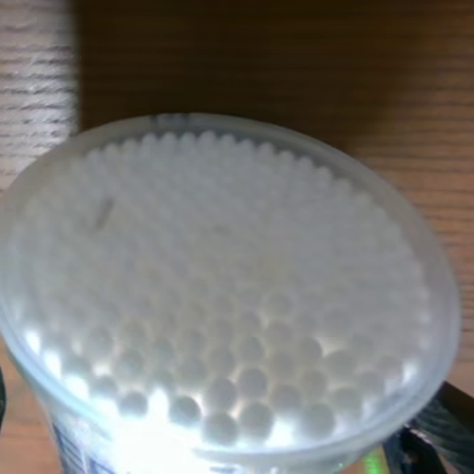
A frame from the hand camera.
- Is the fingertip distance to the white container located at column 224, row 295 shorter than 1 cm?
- no
